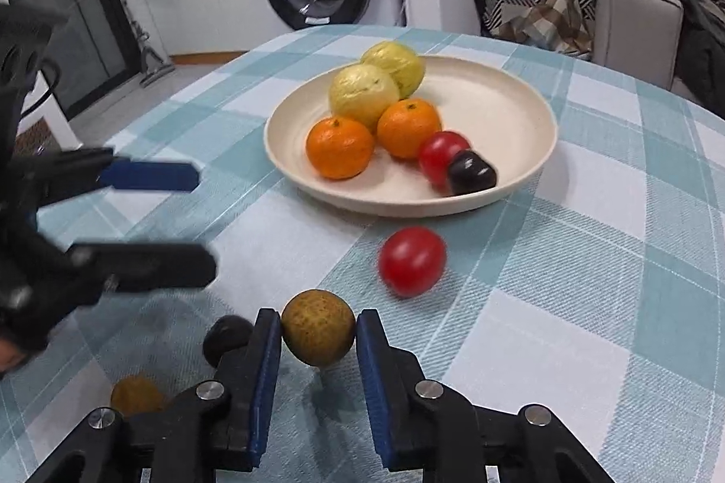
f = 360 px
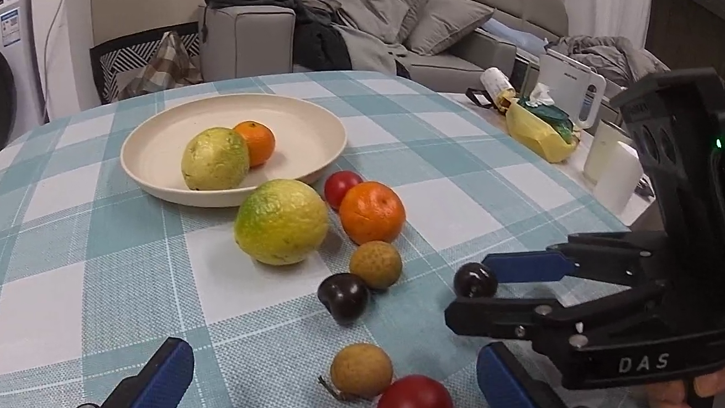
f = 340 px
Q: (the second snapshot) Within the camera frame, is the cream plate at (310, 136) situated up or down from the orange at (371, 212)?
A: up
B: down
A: A
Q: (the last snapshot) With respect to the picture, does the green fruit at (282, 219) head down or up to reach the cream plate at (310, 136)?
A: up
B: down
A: A
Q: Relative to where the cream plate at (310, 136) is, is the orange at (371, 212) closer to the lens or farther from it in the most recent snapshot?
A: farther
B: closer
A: B
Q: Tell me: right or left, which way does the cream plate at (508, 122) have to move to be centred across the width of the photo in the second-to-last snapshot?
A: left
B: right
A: A
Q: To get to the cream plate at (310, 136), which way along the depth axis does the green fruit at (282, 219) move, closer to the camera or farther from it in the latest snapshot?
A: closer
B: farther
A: B
